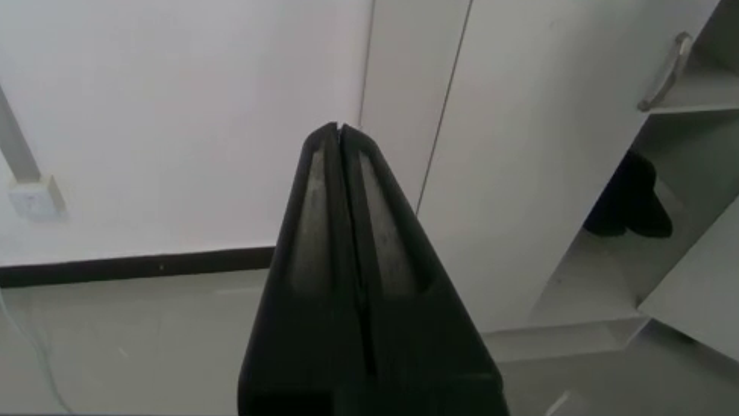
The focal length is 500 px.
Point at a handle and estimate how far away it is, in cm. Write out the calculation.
Pixel: (669, 78)
Edge pixels: (649, 110), (690, 35)
Apparent size = sqrt((690 - 649)**2 + (110 - 35)**2) = 85 px
Actual size ~ 8.4 cm
Depth = focal length * actual size / apparent size = 500 * 8.4 / 85 = 49.4 cm
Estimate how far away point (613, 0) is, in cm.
44.5
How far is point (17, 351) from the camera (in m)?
1.000
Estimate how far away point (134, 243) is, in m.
1.040
